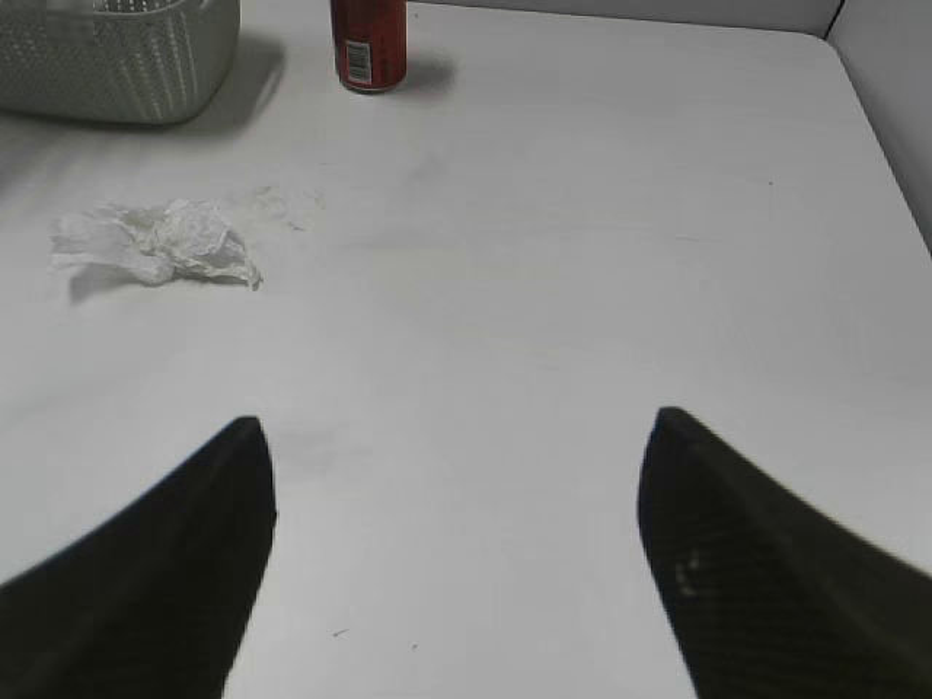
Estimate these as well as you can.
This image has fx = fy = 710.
The ragged wad located at (153,241) right of the gripper? True or false?
False.
How far forward of the tool tip is the ragged wad located at (153,241), along the tool axis? Reply in plain English.
313 millimetres or so.
